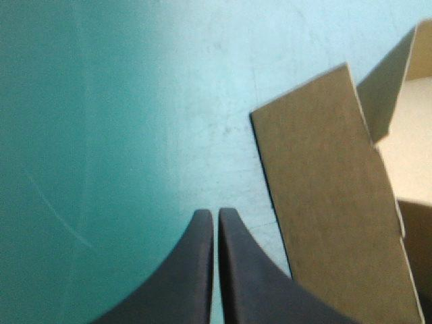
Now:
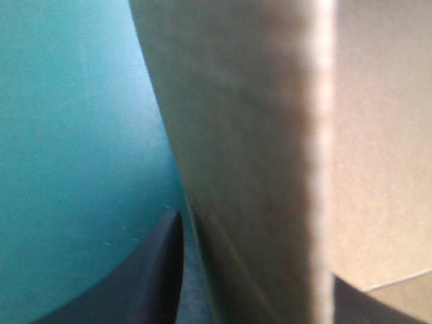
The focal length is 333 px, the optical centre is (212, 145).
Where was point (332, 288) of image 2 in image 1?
on the gripper
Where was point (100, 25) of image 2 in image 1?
[269, 71]
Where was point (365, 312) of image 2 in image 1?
on the gripper
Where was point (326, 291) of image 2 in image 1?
on the gripper
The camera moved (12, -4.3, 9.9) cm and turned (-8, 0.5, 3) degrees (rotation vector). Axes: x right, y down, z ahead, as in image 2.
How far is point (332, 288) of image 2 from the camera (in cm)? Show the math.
Match in image 1: it moves with the camera, so can't triangulate
Depth ≈ 7.0 cm
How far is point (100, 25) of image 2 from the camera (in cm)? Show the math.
Match in image 1: (269, 71)
Lens distortion: small
Corrected for the turn = (269, 71) rotated by (8, -0.5, -3) degrees = (263, 17)
Parallax in x = 263 - 100 = 163 px
Pixels from centre = 263 - 212 = 51 px
Depth = (focal length * move right - pixels from centre * move ahead) / parallax = (333 * 12 - 51 * 9.9) / 163 = (3996 - 504.9) / 163 = 3491.1 / 163 = 21.4 cm
